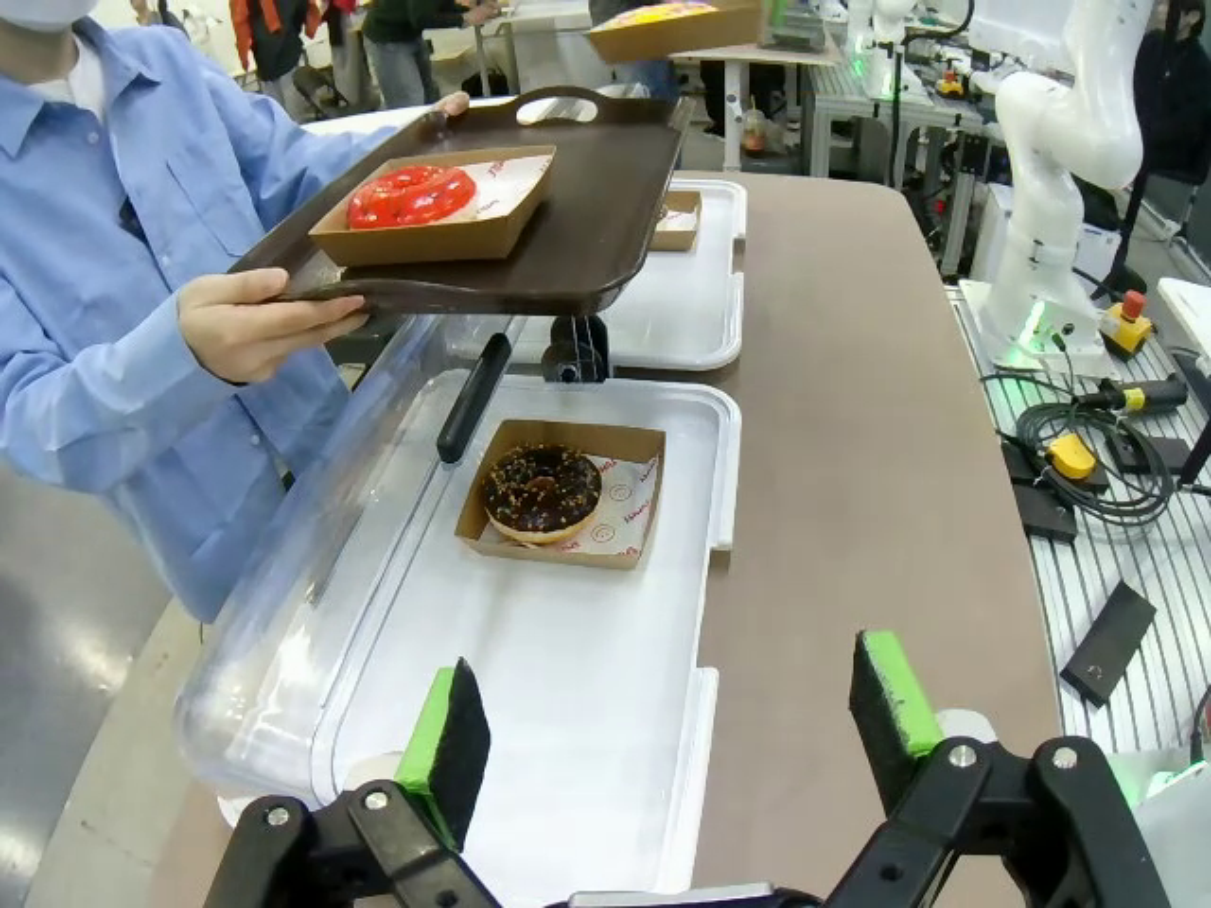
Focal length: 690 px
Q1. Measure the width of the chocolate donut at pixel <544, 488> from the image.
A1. around 0.095 metres

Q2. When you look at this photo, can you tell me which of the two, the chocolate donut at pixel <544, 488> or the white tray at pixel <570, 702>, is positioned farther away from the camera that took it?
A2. the chocolate donut

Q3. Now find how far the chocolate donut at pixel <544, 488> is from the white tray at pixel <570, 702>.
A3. around 0.181 metres

